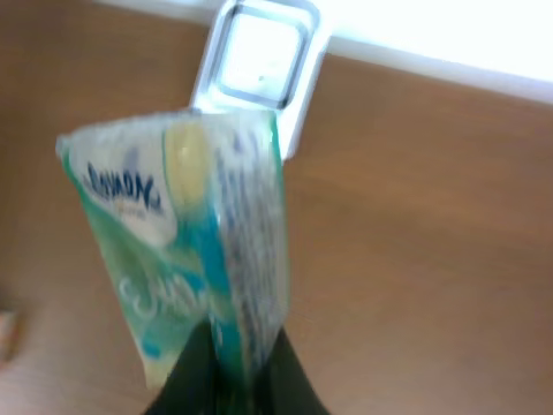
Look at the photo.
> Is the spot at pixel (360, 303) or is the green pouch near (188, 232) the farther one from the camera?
spot at pixel (360, 303)
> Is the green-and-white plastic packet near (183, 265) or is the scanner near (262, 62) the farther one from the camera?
scanner
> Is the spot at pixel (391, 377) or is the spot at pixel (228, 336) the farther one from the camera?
spot at pixel (391, 377)
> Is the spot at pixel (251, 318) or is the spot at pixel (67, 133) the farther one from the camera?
spot at pixel (67, 133)
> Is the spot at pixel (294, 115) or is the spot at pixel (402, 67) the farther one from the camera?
spot at pixel (402, 67)
